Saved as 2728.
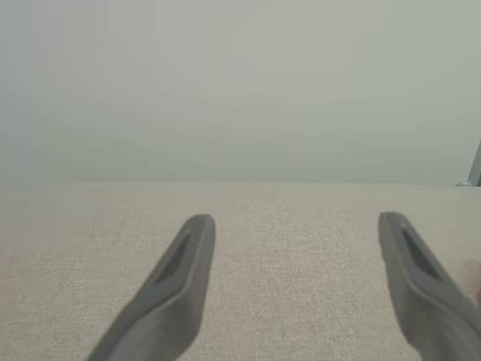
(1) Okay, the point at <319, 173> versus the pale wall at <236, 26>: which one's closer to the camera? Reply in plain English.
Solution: It looks like the pale wall at <236, 26> is nearer.
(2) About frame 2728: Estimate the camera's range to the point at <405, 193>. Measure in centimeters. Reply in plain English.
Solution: Somewhere near 44.2 centimeters.
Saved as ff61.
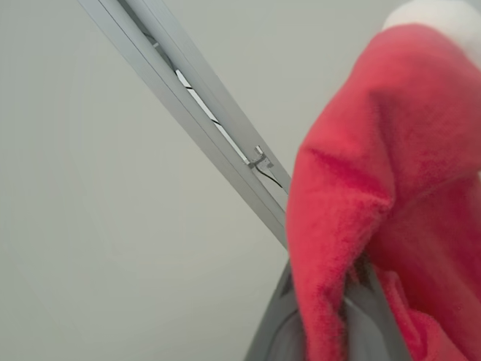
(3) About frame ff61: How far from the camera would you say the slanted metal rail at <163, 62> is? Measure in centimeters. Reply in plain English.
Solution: I'd estimate 46.7 centimeters.
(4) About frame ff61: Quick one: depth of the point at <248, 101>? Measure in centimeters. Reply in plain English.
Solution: 48.2 centimeters from the camera.
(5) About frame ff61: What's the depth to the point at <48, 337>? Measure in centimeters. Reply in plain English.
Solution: 53.0 centimeters.
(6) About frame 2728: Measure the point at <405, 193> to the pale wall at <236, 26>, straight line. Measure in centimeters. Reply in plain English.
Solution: Somewhere around 37.2 centimeters.
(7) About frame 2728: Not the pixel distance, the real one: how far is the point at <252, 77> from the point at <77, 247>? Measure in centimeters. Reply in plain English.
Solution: Approximately 43.8 centimeters.
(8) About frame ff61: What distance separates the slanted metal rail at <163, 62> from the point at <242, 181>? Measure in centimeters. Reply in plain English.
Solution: Roughly 17.1 centimeters in a straight line.
